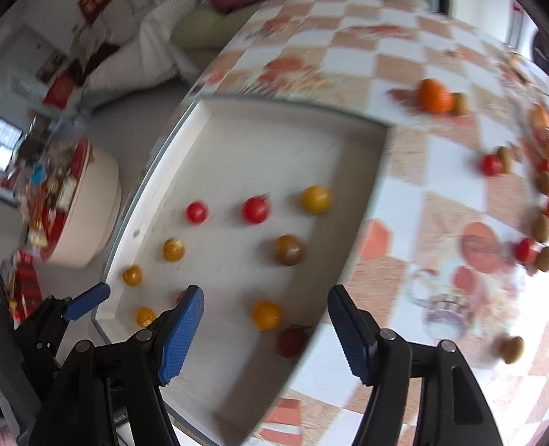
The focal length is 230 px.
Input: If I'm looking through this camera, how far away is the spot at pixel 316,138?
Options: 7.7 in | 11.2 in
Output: 7.7 in
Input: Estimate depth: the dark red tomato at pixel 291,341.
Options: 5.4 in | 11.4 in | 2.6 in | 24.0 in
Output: 5.4 in
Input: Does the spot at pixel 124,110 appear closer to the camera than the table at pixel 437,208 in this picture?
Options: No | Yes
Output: No
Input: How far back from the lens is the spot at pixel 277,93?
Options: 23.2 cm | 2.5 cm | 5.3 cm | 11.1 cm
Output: 23.2 cm
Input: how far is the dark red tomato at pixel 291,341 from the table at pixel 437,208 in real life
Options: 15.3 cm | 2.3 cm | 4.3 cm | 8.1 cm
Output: 15.3 cm
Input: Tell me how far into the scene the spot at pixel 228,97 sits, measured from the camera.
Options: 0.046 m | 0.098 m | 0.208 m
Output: 0.208 m
